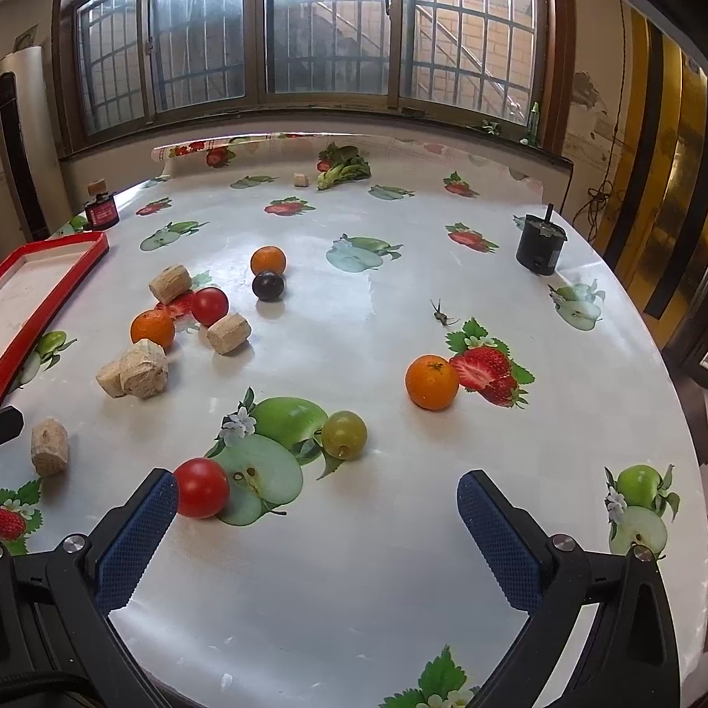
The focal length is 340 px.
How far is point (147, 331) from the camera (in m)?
0.230
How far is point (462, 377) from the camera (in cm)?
23.0
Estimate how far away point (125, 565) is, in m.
0.067
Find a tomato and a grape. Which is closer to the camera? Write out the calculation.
Tomato: pixel (203, 485), depth ≈ 14.9 cm
Grape: pixel (345, 433), depth ≈ 17.7 cm
Compare the depths: 14.9 < 17.7
Closer to the camera: tomato
